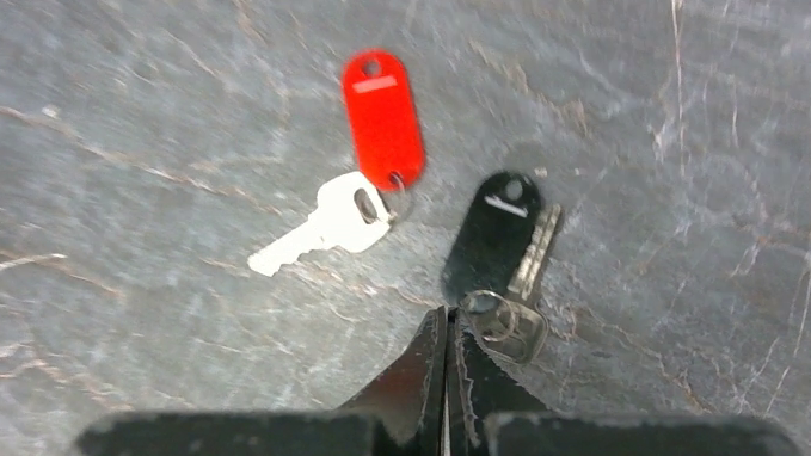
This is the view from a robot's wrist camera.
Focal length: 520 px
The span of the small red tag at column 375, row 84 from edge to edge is 0.9 inches.
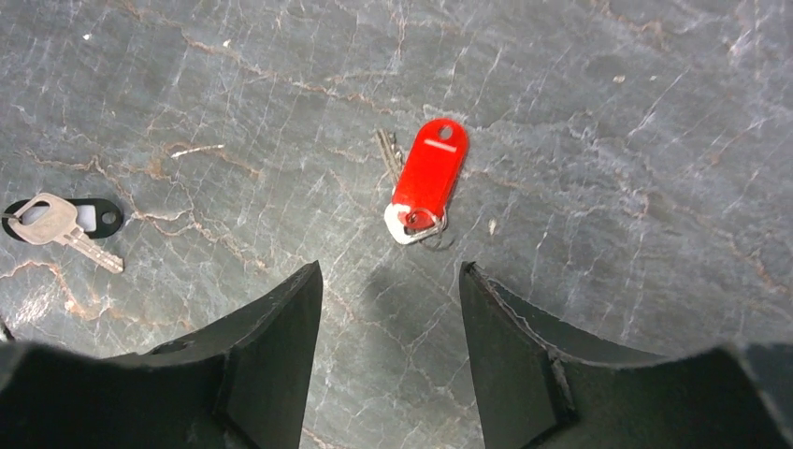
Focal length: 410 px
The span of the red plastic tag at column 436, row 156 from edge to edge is 0.9 inches.
